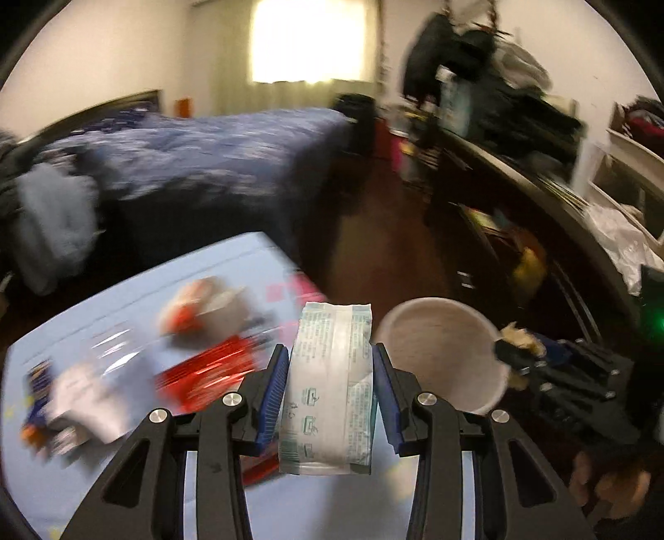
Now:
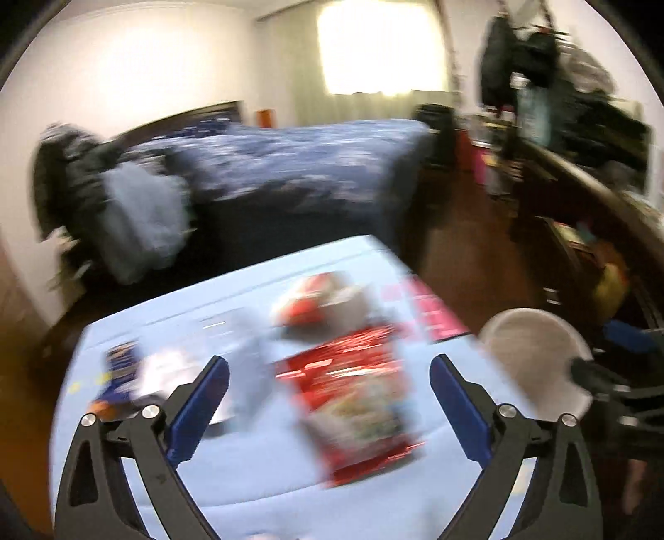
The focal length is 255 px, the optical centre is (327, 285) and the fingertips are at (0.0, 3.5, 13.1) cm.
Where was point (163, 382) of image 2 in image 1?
[72, 401]
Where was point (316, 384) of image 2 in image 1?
[191, 398]
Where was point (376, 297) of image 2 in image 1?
[255, 299]
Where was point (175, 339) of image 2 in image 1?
[80, 355]
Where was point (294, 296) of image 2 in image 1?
[177, 304]
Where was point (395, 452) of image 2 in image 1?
[268, 465]
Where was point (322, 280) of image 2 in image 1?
[202, 286]
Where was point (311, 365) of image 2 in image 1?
[186, 377]
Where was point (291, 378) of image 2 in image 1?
[170, 391]
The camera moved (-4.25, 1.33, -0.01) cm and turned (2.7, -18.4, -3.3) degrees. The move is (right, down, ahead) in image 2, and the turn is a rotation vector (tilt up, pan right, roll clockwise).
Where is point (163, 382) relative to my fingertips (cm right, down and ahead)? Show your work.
In image 1: (72, 401)
Lens distortion: too large to triangulate
Estimated depth ~ 20.2 cm
Right of the camera ~ -16.4 cm
Down from the camera ~ 9.6 cm
Offset = (right, down, depth) - fingertips = (-16.4, 9.6, 20.2) - (0.0, 3.5, 13.1) = (-16.4, 6.1, 7.1) cm
Would closing now pinch that exact spot? no
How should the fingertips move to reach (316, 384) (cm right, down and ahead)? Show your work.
In image 1: (191, 398)
Lens distortion: too large to triangulate
Estimated depth ~ 17.2 cm
Right of the camera ~ -0.8 cm
Down from the camera ~ 7.0 cm
Offset = (right, down, depth) - fingertips = (-0.8, 7.0, 17.2) - (0.0, 3.5, 13.1) = (-0.8, 3.5, 4.1) cm
Would closing now pinch that exact spot? no
